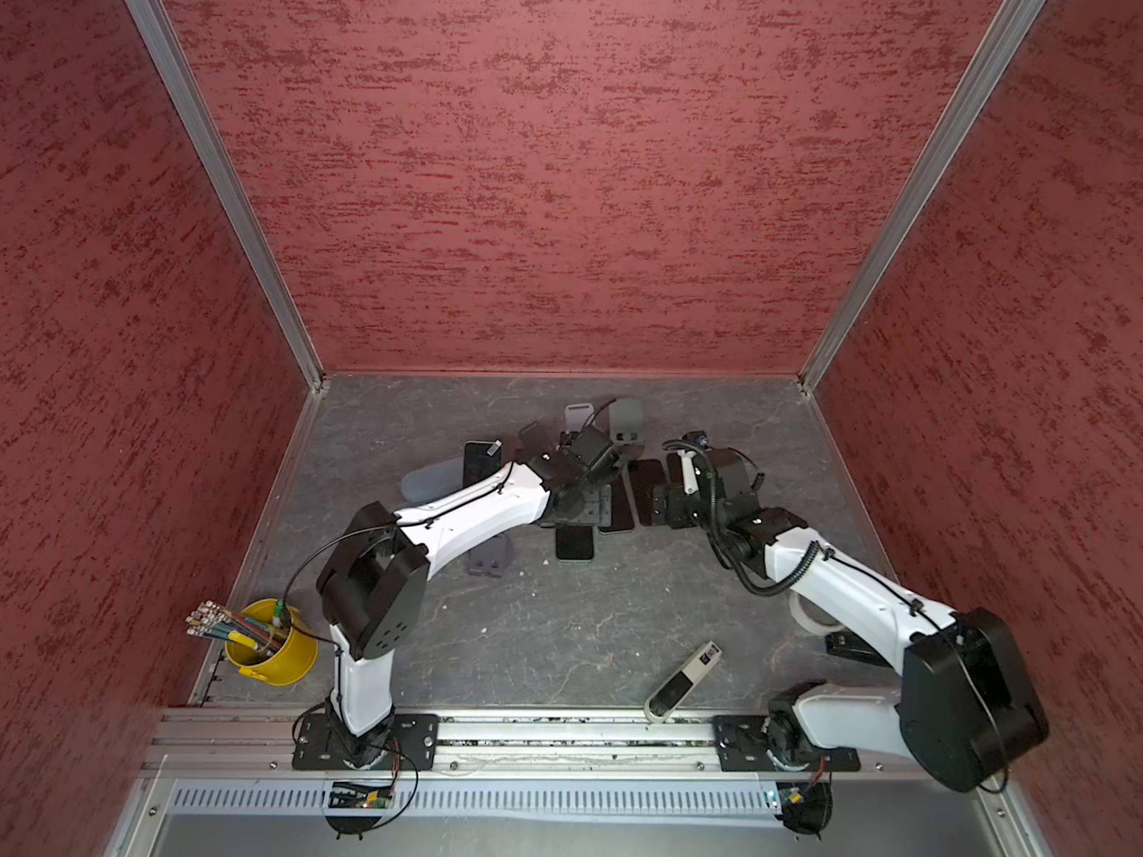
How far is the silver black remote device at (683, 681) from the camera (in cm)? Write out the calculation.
Edge pixels: (649, 720), (717, 642)
Physical size ≈ 15.8 cm
Apparent size = √((717 - 649)² + (720 - 642)²) = 103 px
Focal length ≈ 520 px
Distance from the camera = focal length · physical size / apparent size = 520 · 15.8 / 103 = 79.8 cm
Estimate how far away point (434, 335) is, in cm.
117.3
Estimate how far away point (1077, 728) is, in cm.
64.9
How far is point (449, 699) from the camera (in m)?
0.798
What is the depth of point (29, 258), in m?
0.567
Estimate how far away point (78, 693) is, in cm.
63.5
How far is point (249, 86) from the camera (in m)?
0.796
